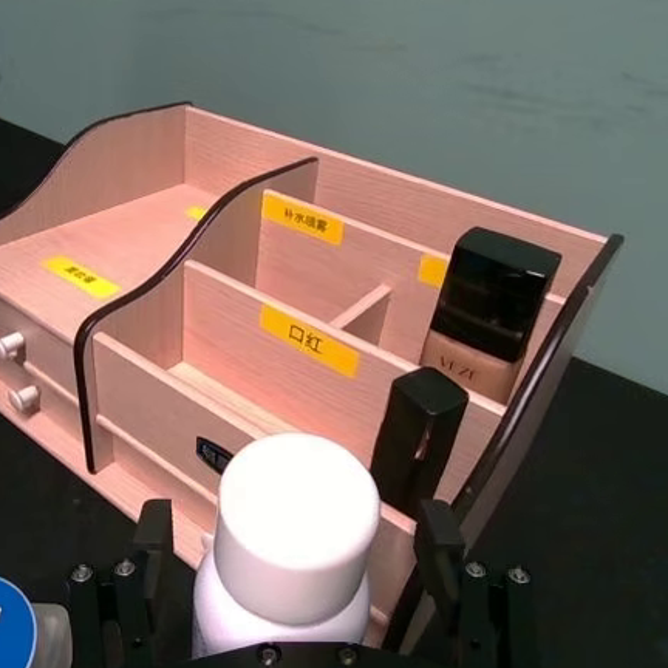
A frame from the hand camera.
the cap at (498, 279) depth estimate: 23 centimetres
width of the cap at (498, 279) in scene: 4 centimetres
